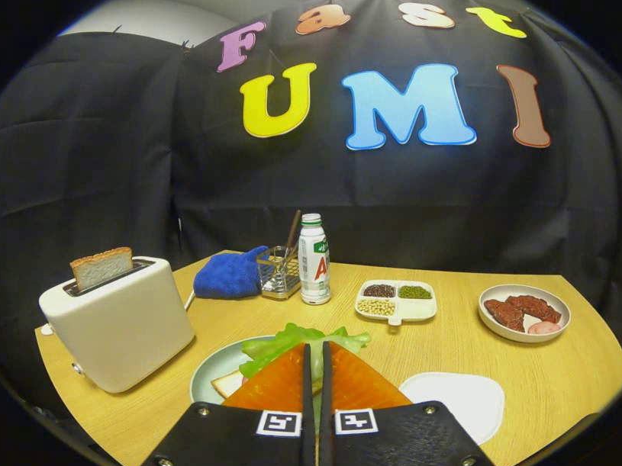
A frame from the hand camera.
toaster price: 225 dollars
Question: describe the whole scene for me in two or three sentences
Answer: a black and orange gripper reaches over a light wooden table, with a plate holding bread and lettuce just beyond it. around it are a white toaster, a blue mitt, a wire basket, a bottle, a divided tray and a bowl of reddish-brown meat-like pieces. behind the table hangs a black curtain with big colourful letters on it.

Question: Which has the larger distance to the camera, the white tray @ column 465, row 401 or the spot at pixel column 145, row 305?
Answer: spot at pixel column 145, row 305

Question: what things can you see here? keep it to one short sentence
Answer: there's a toaster with bread, a blue mitt, a wire basket, a bottle, a divided tray, a bowl of meat-like pieces, plates, lettuce, a gripper and colourful letters.

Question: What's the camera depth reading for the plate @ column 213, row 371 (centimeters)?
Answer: 26.1

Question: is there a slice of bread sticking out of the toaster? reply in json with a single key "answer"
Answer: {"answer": "yes"}

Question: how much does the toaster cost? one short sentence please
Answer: the toaster costs 225 dollars.

